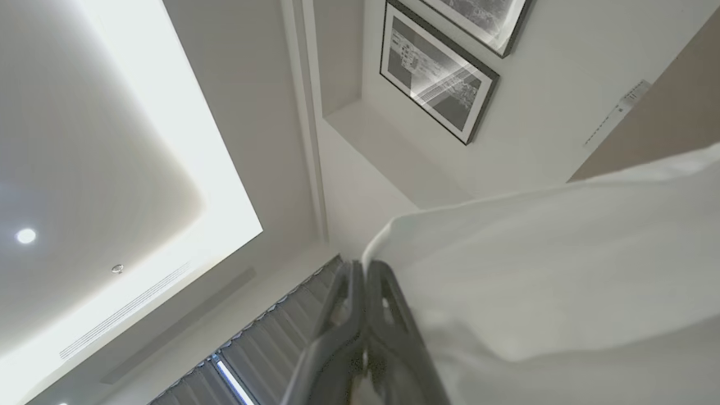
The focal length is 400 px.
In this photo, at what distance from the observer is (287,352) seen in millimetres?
3507

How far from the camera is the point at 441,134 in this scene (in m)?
2.037

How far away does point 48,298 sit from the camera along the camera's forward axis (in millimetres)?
2356

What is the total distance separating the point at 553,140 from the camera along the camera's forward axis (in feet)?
5.001

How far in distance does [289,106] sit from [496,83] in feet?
4.353

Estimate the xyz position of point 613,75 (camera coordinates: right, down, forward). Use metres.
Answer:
(0.769, -0.384, 1.225)

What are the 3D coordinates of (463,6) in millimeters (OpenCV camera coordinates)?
(380, -717, 1517)

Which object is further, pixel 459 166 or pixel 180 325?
pixel 180 325

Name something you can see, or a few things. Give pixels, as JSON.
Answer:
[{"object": "garment", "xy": [616, 255]}]

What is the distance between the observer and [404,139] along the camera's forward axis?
2.302 meters

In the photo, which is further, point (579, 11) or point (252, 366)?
point (252, 366)

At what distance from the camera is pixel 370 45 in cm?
211.5

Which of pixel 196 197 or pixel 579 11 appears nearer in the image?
pixel 579 11

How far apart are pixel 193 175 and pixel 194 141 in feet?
0.890

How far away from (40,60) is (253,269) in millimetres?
2302

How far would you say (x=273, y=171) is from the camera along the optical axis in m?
2.818

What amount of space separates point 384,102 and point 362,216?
2.778 ft

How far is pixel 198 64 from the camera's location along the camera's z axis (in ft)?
6.340
